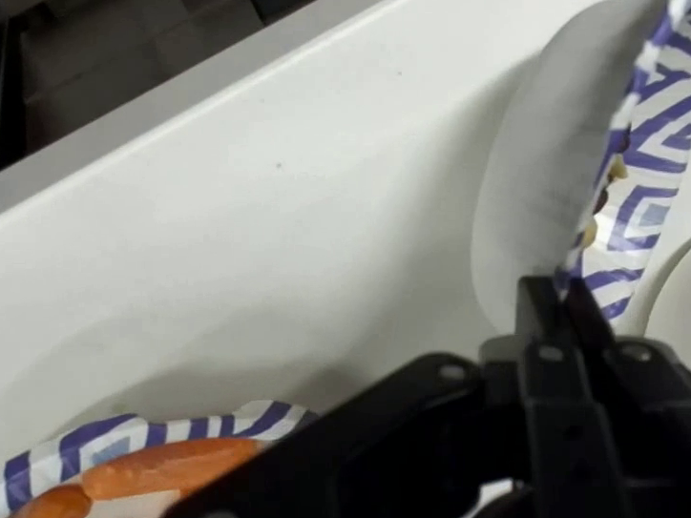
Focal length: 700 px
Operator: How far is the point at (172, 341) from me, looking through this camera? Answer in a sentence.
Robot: The range from the camera to the point at (172, 341) is 22.6 centimeters.
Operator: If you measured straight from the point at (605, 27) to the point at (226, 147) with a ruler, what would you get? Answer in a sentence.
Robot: The vector from the point at (605, 27) to the point at (226, 147) has a length of 10.9 centimeters.
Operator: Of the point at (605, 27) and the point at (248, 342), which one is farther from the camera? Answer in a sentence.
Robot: Looking at the point at (248, 342) and the point at (605, 27), the one further back is the point at (248, 342).
